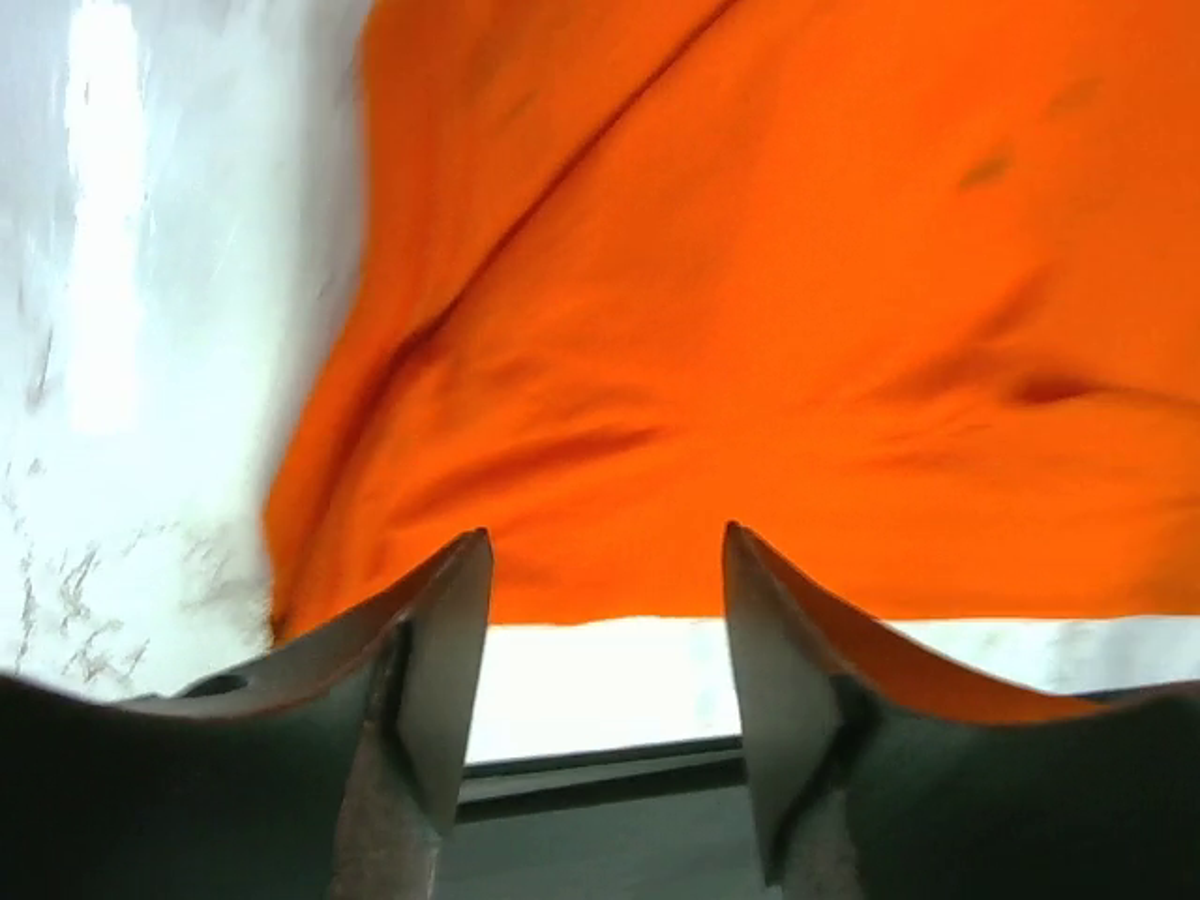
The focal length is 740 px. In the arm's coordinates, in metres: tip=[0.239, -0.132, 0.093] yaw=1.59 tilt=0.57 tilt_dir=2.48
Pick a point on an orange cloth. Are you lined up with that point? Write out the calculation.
Orange cloth: pixel (835, 276)
Spot straight below the gripper: (507, 414)
Offset right in the picture ≈ 0.110 m
Offset up in the picture ≈ 0.031 m
Picture right, in the arm's axes = (cos(yaw), sin(yaw)) = (cos(1.59), sin(1.59)) = (-0.019, 1.000)
Picture up, in the arm's axes = (-sin(yaw), cos(yaw)) = (-1.000, -0.019)
Move = offset right · picture right + offset up · picture up = 0.110 · (-0.019, 1.000) + 0.031 · (-1.000, -0.019) = (-0.033, 0.109) m
New position = tip + move = (0.239, -0.132) + (-0.033, 0.109) = (0.206, -0.023) m
Length of the move = √((-0.033)² + 0.109²) = 0.114 m
Lined up (within 0.02 m)? 0.114 ≥ 0.02, so no
